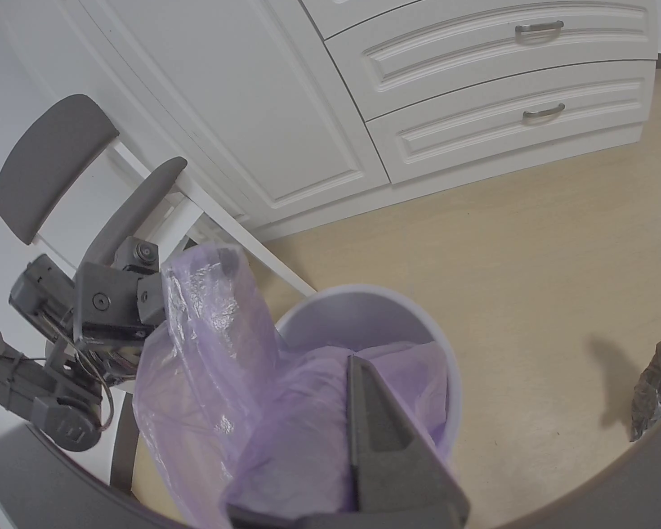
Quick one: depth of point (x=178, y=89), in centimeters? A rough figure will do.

~38 cm

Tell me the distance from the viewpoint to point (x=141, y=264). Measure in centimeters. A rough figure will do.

~16 cm

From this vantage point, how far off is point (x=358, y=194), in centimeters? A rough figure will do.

~62 cm

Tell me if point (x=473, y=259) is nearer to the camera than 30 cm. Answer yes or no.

no

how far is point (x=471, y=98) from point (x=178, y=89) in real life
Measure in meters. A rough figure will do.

~0.64 m

